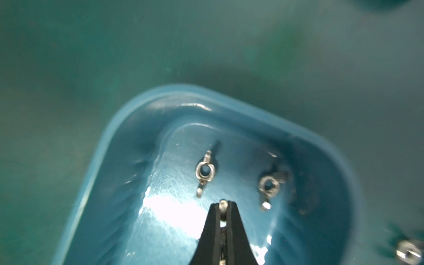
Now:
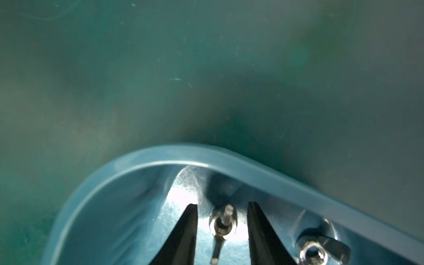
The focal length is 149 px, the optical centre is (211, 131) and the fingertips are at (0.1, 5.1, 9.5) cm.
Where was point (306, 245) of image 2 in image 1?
[263, 181]
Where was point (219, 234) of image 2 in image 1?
[202, 178]
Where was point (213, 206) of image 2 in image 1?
[198, 160]
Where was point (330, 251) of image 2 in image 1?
[278, 178]
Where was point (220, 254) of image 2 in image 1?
[203, 195]
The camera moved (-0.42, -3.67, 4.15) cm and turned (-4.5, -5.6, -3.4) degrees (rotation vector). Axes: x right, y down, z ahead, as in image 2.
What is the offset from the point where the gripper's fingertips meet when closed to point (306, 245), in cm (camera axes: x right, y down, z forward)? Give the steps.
Match in image 1: (263, 181)
Lens distortion: small
With the camera's turn undone = (263, 181) rotated by (4.5, 5.6, 3.4) degrees = (276, 173)
Parallax in y = 173 - 245 = -72 px
Pixels from centre = 173 - 131 = 42 px
Depth = (focal length × move down - pixels from centre × move ahead) / parallax = (149 × (-3.67) - 42 × 4.15) / (-72) = (-546.83 - 174.3) / (-72) = -721.13 / (-72) = 10.0 cm
Right of the camera ≈ 6.4 cm
Down from the camera ≈ 7.2 cm
Offset = (right, down, depth) - fingertips = (6.4, 7.2, 10.0) - (0.1, 5.1, 9.5) = (6.3, 2.1, 0.5) cm
Would closing now pinch that exact spot? no
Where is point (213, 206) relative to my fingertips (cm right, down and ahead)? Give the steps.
Match in image 1: (198, 160)
Lens distortion: small
With the camera's turn undone = (198, 160) rotated by (4.5, 5.6, 3.4) degrees = (211, 148)
Parallax in y = 148 - 206 = -58 px
Pixels from centre = 148 - 131 = 17 px
Depth = (focal length × move down - pixels from centre × move ahead) / parallax = (149 × (-3.67) - 17 × 4.15) / (-58) = (-546.83 - 70.55) / (-58) = -617.38 / (-58) = 10.6 cm
Right of the camera ≈ 0.1 cm
Down from the camera ≈ 5.1 cm
Offset = (right, down, depth) - fingertips = (0.1, 5.1, 10.6) - (0.1, 5.1, 9.5) = (0.0, 0.0, 1.1) cm
Would closing now pinch that exact spot? maybe
